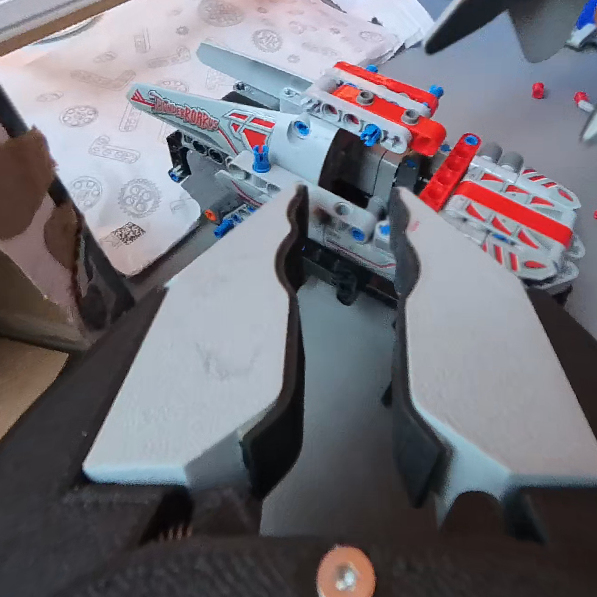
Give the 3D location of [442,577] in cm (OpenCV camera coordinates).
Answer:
(1.5, 2.8, 5.3)

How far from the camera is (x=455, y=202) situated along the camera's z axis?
14.7cm

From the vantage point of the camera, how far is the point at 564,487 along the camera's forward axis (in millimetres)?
63

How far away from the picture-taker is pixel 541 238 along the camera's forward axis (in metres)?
0.140

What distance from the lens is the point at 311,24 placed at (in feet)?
1.031

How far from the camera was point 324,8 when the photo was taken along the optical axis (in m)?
0.335

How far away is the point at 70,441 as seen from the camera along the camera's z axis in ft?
0.244

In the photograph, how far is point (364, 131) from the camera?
144 millimetres

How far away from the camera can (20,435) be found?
0.248 feet

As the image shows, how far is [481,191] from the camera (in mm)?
150
